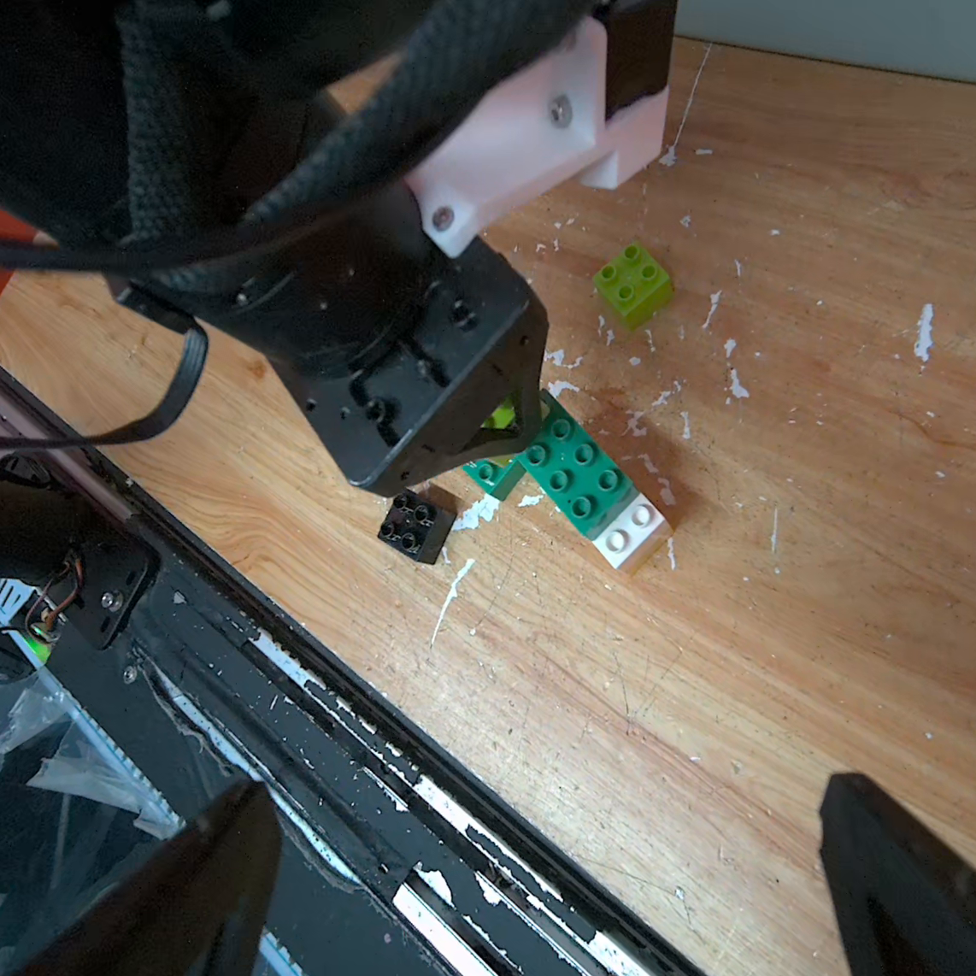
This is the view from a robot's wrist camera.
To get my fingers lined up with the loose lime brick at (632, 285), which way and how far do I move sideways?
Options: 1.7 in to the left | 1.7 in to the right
1.7 in to the right
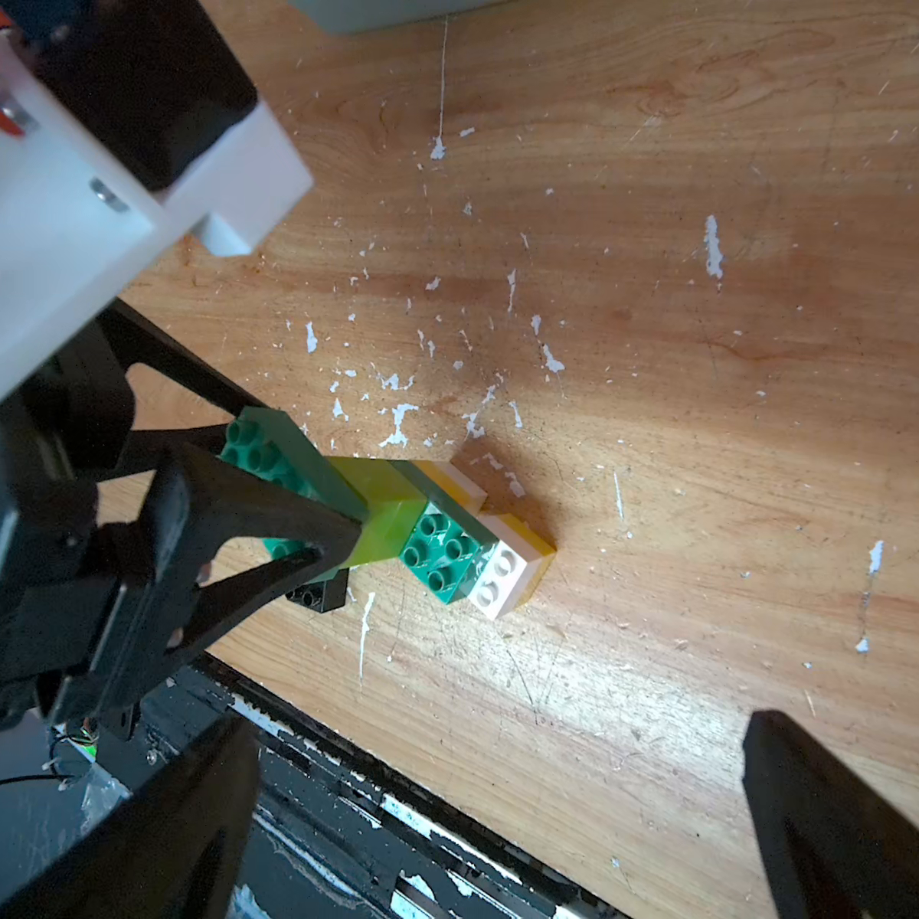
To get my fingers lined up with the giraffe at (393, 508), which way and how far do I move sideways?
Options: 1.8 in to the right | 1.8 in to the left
1.8 in to the left
